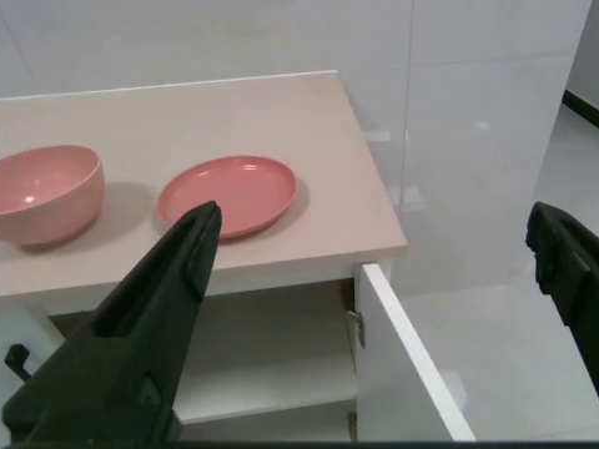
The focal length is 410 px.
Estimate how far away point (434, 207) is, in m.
1.23
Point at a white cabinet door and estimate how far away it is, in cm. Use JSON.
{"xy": [407, 362], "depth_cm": 37.7}
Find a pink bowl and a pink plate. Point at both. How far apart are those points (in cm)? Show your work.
Pink bowl: at (28, 193), depth ≈ 50.1 cm
Pink plate: at (227, 195), depth ≈ 53.0 cm
Gap in the image plane ≈ 24.0 cm
Depth gap = 53.0 − 50.1 = 2.9 cm
Total distance = √(gap in the image plane² + depth gap²) = √(24.0² + 2.9²) = 24.2 cm
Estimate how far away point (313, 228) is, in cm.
47.0
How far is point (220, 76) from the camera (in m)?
0.89
